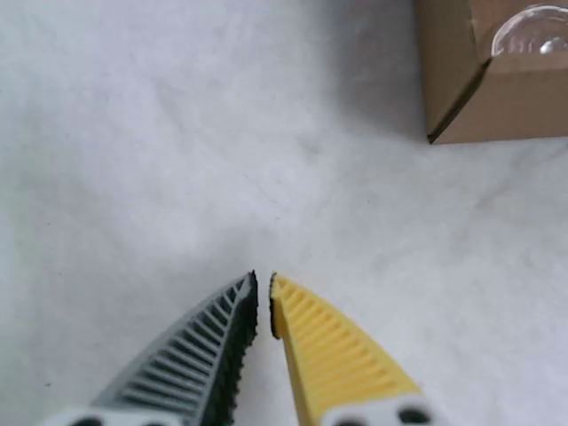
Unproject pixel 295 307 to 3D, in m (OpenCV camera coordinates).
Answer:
(0.003, 0.027, 0.114)

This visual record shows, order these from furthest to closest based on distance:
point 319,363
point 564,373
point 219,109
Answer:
1. point 219,109
2. point 564,373
3. point 319,363

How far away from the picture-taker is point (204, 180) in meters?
0.186

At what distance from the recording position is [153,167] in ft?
0.623

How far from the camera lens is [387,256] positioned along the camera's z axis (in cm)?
17.2

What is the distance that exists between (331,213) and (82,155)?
0.123 meters

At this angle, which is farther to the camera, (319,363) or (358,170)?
(358,170)

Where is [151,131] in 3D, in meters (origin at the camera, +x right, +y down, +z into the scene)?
(-0.064, -0.039, 0.193)

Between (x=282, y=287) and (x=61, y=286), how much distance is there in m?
0.117

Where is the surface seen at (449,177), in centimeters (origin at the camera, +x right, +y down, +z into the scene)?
(7.2, -1.6, 17.6)

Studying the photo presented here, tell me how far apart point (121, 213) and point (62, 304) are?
0.048 meters

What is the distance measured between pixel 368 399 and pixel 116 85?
7.30 inches

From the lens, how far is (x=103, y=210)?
0.188 meters

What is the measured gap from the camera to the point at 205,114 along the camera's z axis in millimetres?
193

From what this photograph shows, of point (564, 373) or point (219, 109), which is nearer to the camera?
point (564, 373)

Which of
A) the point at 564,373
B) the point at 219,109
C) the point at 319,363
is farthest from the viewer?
the point at 219,109

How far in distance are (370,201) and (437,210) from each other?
0.029 meters

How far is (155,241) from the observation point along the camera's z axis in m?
0.183

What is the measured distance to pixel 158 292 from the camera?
0.585 ft

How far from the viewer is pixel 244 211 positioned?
18.2cm

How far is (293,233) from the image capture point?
0.583ft

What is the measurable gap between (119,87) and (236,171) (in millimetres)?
75
